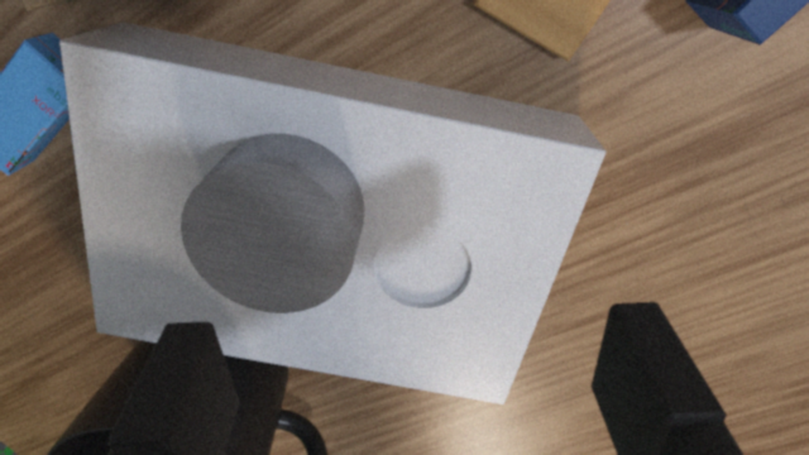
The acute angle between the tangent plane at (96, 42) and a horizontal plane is 88 degrees.
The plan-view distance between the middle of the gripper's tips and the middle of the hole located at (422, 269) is 3.8 centimetres.
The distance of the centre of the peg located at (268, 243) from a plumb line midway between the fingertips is 4.9 centimetres.
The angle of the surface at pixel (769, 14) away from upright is 90 degrees.
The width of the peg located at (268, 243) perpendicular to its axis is 5.4 centimetres.
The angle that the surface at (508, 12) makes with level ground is 0 degrees.
